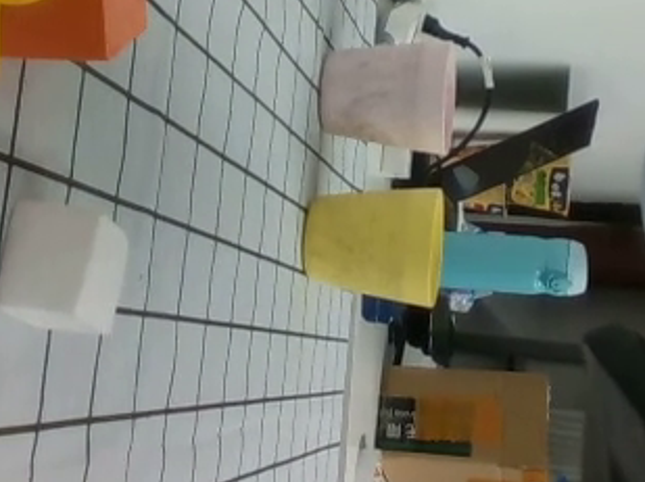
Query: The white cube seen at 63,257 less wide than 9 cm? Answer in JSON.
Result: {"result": true}
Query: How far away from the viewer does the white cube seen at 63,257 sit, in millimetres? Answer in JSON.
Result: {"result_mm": 379}
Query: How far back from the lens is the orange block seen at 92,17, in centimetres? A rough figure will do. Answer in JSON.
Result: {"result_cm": 36}
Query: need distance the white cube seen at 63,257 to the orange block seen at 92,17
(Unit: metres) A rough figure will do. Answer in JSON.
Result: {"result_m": 0.07}
